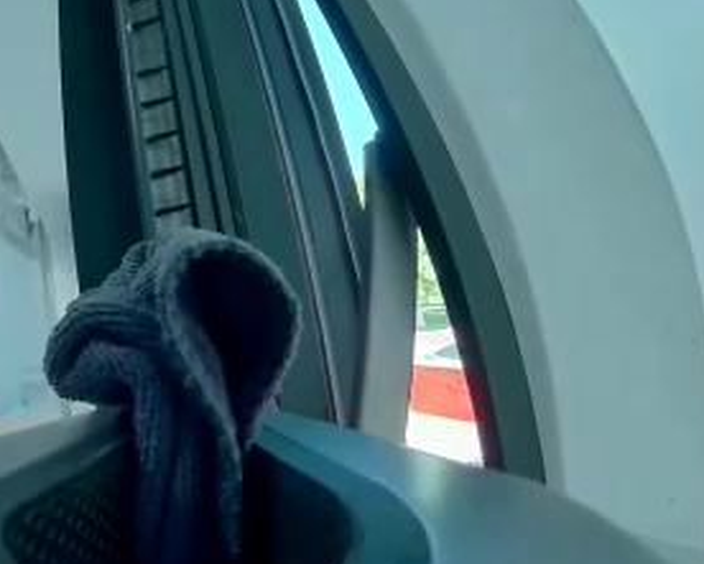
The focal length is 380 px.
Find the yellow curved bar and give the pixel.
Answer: I can't answer that: there isn't a yellow curved bar in the photo.
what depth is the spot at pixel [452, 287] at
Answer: About 19.1 cm from the camera.
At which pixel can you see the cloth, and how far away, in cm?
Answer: [179, 345], 7.3 cm
